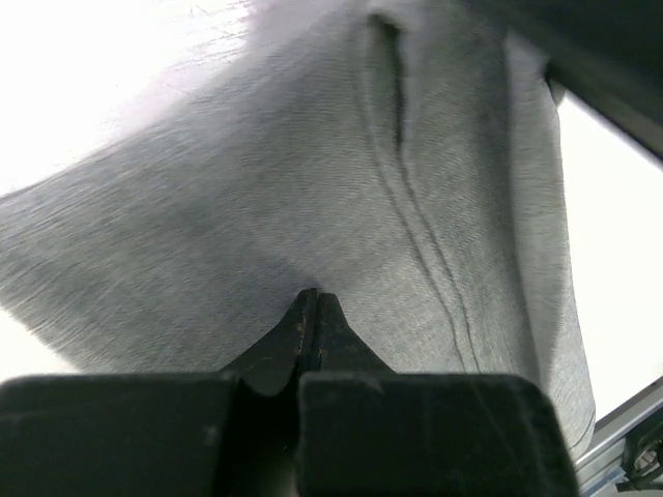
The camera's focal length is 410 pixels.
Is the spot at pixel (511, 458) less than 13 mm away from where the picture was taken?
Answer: no
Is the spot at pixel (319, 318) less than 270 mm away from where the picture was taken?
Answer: yes
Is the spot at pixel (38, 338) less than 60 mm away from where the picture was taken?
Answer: no
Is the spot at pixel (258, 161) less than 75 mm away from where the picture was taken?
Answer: no
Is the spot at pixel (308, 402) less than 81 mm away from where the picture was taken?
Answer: yes
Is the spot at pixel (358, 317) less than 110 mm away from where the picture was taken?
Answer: no
